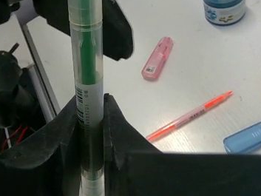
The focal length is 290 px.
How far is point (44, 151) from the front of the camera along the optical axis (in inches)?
3.08

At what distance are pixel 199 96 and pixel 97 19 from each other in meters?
0.363

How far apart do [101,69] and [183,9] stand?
1.530 ft

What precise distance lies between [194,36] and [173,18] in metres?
0.062

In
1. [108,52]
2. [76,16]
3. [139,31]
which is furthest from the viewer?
[139,31]

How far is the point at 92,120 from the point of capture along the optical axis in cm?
10.9

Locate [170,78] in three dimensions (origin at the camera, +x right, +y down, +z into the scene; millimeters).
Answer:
(61, -31, 460)

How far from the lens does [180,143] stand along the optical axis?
1.327 feet

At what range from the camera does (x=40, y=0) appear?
0.431 feet

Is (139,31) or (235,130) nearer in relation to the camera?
(235,130)

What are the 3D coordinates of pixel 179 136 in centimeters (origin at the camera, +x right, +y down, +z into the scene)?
(6.5, 5.1, 41.0)

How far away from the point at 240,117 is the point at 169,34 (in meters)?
0.190

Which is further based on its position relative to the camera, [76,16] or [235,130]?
[235,130]

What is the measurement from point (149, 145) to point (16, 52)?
1.887 ft

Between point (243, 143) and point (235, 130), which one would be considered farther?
point (235, 130)

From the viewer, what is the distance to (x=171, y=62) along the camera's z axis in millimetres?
475

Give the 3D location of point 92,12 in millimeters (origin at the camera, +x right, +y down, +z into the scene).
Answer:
(-11, -25, 84)

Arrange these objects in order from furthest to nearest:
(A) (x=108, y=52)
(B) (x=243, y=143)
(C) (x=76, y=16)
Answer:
(B) (x=243, y=143) → (A) (x=108, y=52) → (C) (x=76, y=16)

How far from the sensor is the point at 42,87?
527 millimetres

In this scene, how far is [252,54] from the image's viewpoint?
440 mm

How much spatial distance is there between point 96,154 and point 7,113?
0.050m

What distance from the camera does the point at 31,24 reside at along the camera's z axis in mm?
641

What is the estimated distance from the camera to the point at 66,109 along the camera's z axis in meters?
0.117
